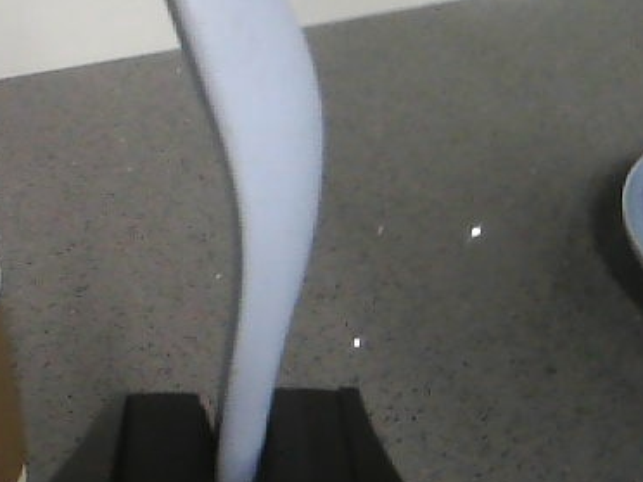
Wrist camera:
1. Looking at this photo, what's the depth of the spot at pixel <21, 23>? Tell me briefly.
The distance from the camera to the spot at pixel <21, 23> is 25.3 inches.
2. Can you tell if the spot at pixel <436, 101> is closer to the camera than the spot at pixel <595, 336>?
Nope.
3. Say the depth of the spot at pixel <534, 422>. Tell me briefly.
From the viewpoint of this photo, the spot at pixel <534, 422> is 17.1 inches away.
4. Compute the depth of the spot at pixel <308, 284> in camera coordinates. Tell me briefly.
The spot at pixel <308, 284> sits 19.6 inches from the camera.
